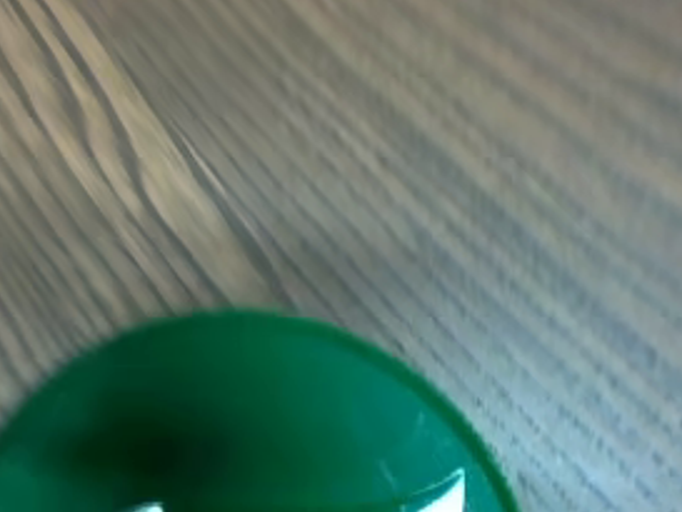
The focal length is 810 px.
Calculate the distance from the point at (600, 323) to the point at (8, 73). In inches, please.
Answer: 5.7 in.
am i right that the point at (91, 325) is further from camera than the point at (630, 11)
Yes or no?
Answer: No.
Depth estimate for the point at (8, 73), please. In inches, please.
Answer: 7.2 in.
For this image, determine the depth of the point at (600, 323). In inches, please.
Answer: 7.1 in.
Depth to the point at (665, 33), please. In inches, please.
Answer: 7.8 in.
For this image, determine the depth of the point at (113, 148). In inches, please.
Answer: 7.1 in.
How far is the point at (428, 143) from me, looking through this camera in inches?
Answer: 7.4 in.
